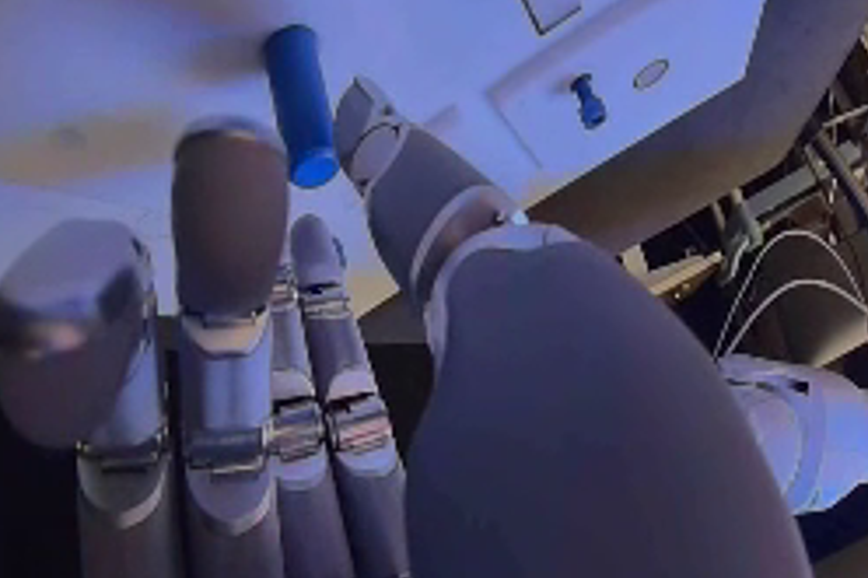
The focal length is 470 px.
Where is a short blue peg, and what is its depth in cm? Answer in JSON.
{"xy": [295, 106], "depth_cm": 12.1}
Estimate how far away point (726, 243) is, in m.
1.37
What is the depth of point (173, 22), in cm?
11.3
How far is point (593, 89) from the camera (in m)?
0.23
